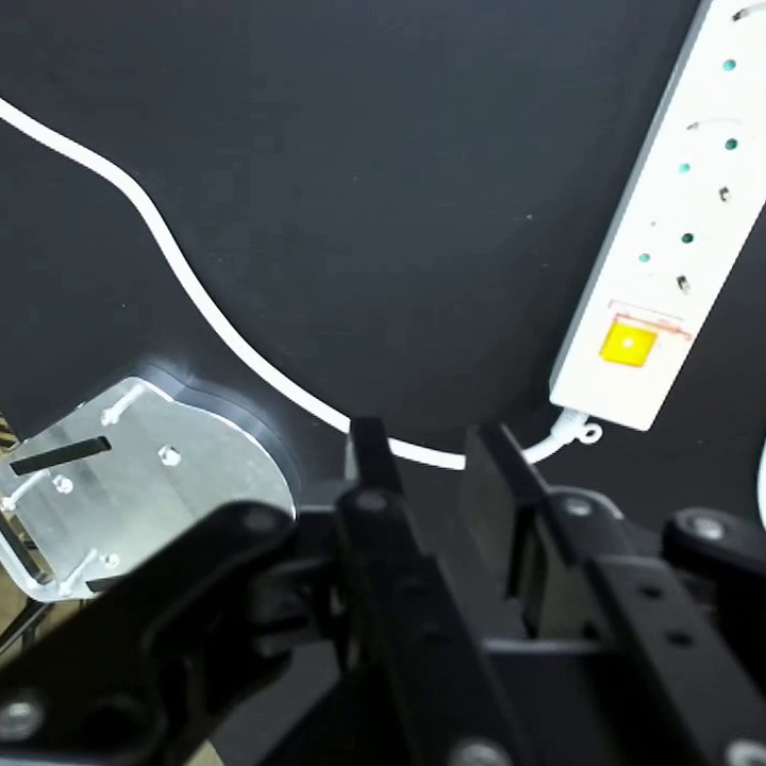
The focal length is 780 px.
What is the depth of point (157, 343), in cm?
50.2
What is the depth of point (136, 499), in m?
0.548
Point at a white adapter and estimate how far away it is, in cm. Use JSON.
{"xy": [764, 46], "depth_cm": 30.5}
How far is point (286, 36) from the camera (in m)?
0.385
